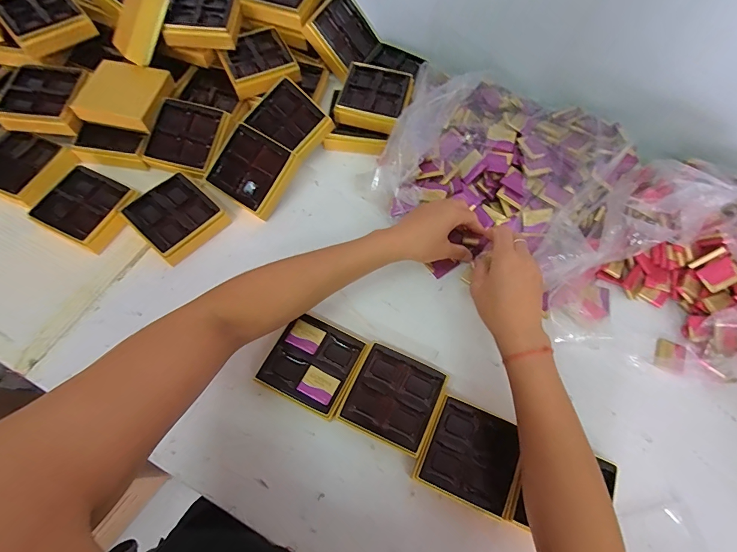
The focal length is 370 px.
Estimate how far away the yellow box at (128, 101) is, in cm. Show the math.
Endpoints: (69, 106), (173, 82)
True size ≈ 15.1 cm
Apparent size = √((173 - 69)² + (106 - 82)²) = 107 px
Depth = focal length × true size / apparent size = 370 × 15.1 / 107 = 52.2 cm
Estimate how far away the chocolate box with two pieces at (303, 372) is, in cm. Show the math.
Endpoints: (274, 345), (348, 382)
True size ≈ 9.4 cm
Apparent size = √((348 - 274)² + (382 - 345)²) = 83 px
Depth = focal length × true size / apparent size = 370 × 9.4 / 83 = 41.9 cm
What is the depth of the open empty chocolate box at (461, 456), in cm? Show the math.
Endpoints: (429, 439), (516, 476)
True size ≈ 10.2 cm
Apparent size = √((516 - 429)² + (476 - 439)²) = 95 px
Depth = focal length × true size / apparent size = 370 × 10.2 / 95 = 39.7 cm
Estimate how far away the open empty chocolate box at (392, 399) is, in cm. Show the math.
Endpoints: (355, 378), (431, 415)
True size ≈ 9.6 cm
Apparent size = √((431 - 355)² + (415 - 378)²) = 85 px
Depth = focal length × true size / apparent size = 370 × 9.6 / 85 = 41.8 cm
